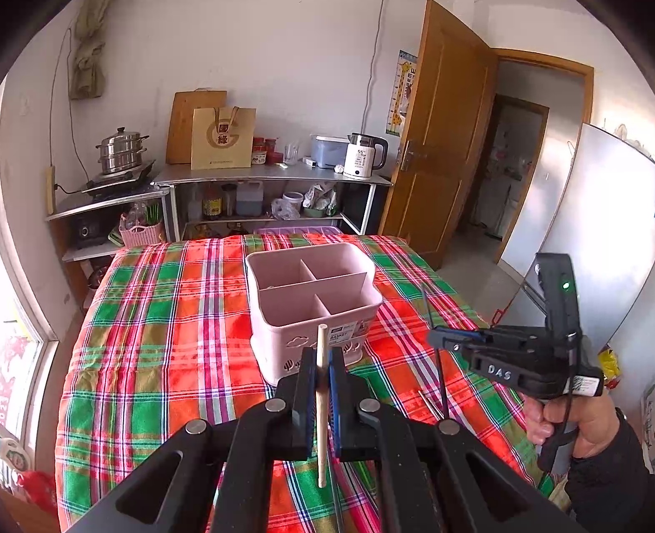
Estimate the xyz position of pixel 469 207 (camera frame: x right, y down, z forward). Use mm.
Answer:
(1900, -823, 3006)

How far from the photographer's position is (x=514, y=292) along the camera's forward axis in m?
2.117

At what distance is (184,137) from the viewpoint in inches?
45.12

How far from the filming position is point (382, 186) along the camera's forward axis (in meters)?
1.365

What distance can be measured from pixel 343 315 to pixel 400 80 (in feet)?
6.088

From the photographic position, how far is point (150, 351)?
289 mm

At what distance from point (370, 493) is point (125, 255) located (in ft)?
2.102

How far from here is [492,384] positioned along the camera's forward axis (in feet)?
1.094

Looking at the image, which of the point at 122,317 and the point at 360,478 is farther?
the point at 122,317

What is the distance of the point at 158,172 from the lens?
47.05 inches

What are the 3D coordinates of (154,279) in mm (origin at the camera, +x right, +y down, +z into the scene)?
(-339, 19, 420)

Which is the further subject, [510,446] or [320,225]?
[320,225]

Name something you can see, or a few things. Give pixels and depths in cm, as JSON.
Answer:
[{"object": "white kettle", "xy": [363, 156], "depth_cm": 119.9}]

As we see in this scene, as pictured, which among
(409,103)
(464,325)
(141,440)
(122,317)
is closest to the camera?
(141,440)

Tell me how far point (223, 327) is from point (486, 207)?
3.878 meters

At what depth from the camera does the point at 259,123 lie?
132.1 centimetres

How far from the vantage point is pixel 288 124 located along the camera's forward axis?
1.385 meters

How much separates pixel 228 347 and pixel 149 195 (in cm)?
93.1
